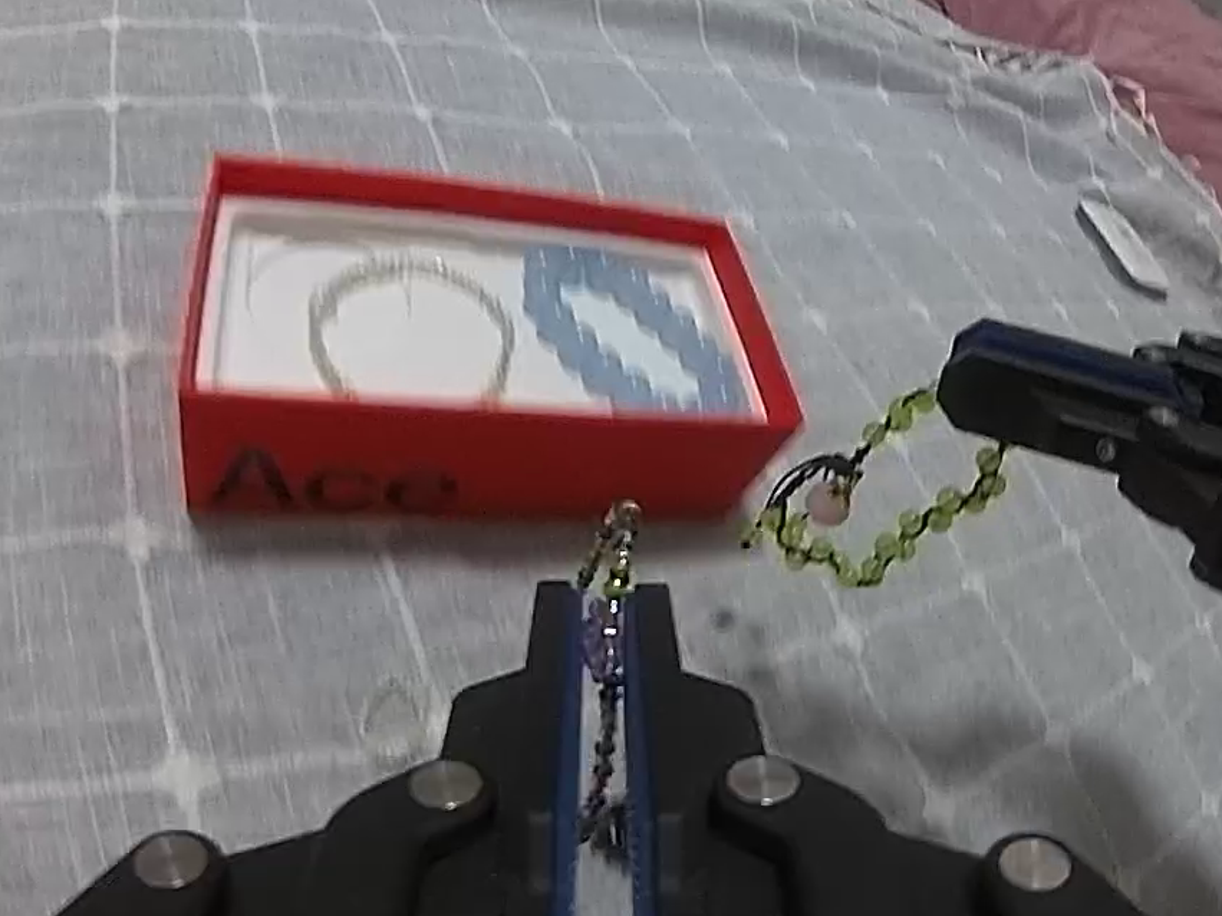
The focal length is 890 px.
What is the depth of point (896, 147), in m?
0.555
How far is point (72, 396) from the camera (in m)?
0.239
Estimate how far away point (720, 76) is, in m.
0.523
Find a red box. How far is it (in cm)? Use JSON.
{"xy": [272, 454], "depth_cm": 22.1}
